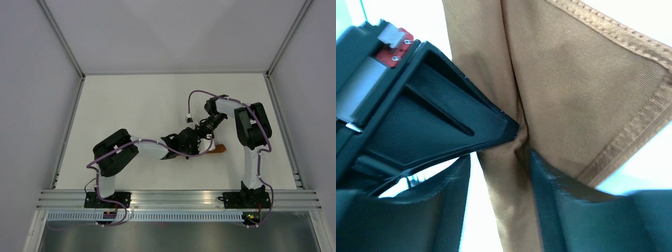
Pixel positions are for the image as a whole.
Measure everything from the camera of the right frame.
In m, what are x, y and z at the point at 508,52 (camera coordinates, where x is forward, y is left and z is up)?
(0.140, -0.004, 0.051)

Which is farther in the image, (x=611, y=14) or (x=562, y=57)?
(x=562, y=57)

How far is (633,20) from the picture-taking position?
0.091 metres

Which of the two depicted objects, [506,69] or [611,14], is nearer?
[611,14]

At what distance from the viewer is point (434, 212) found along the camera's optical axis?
0.067 m

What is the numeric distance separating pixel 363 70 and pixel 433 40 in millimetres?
138

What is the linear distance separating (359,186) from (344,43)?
0.058 meters

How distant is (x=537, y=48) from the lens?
127 mm

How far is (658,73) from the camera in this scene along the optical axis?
90 mm

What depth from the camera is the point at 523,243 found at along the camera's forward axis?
165mm

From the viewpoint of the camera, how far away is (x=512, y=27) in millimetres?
135

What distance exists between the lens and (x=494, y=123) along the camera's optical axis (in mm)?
132

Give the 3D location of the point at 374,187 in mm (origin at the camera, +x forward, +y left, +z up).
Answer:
(87, 55, -26)

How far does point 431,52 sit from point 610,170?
116 millimetres

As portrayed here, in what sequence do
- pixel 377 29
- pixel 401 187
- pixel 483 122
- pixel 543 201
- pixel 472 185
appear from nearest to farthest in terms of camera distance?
pixel 377 29 < pixel 543 201 < pixel 483 122 < pixel 472 185 < pixel 401 187

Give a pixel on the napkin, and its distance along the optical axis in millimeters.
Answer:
[582, 100], 117 millimeters

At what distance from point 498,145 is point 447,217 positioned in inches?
2.51

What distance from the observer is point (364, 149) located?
86mm
